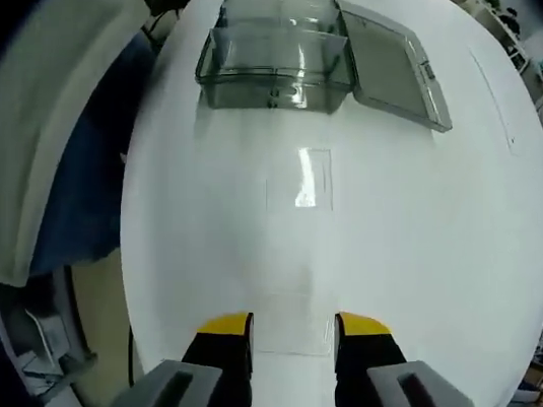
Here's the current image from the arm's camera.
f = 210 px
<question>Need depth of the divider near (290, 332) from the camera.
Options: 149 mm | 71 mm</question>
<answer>149 mm</answer>
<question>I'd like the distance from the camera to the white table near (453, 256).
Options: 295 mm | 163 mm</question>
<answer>163 mm</answer>
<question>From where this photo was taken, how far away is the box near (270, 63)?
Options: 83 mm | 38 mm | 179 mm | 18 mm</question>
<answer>179 mm</answer>
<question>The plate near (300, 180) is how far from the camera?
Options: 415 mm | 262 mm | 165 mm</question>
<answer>165 mm</answer>
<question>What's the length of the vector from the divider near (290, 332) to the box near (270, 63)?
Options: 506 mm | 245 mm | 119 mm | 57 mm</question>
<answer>245 mm</answer>
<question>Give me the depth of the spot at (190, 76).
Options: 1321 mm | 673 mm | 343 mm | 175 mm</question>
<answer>175 mm</answer>
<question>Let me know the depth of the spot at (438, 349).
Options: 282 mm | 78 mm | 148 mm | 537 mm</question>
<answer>148 mm</answer>
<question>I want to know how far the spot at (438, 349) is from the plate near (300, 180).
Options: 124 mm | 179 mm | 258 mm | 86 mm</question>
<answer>258 mm</answer>
